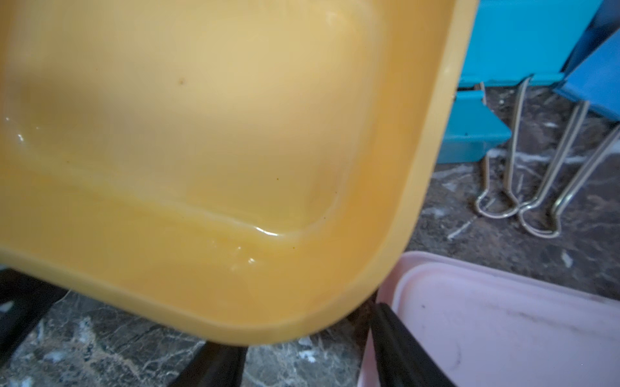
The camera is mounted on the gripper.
what depth is the flat pink box @ (503, 319) at
[m]
Answer: 0.088m
what is distance of the spot at pixel (396, 370) to the camera
[m]
Answer: 0.072m
In this picture, how far from the camera is the spot at pixel (139, 103) in m?
Answer: 0.131m
How much is the distance from the flat pink box @ (503, 319) to the spot at pixel (99, 352) in m?
Answer: 0.221m
